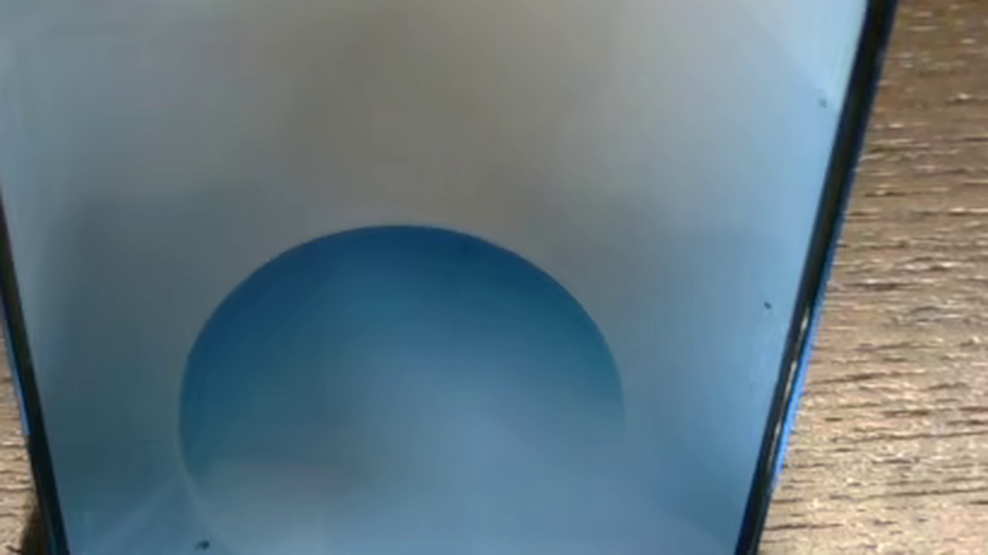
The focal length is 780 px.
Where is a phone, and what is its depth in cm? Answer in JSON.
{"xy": [417, 147], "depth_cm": 6.6}
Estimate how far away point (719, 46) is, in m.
0.062
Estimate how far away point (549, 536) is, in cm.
8.2
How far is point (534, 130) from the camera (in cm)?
6.5
